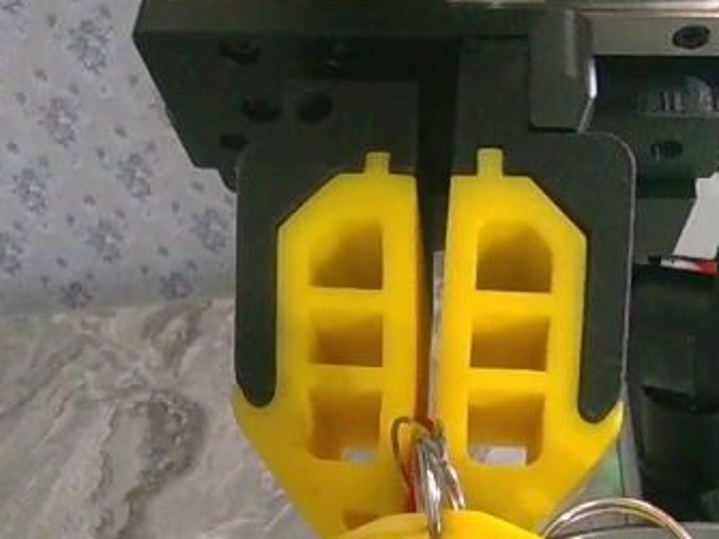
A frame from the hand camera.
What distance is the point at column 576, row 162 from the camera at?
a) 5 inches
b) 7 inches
a

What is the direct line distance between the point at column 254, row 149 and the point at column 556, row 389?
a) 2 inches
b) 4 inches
a

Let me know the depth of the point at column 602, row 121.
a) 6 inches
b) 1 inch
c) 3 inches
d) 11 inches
a

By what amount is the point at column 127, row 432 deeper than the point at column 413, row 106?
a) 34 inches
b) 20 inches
b

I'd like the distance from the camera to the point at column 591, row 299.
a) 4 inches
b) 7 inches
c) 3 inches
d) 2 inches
a

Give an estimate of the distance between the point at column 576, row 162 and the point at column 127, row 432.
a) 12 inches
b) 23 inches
b

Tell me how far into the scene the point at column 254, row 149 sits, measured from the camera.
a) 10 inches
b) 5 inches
b

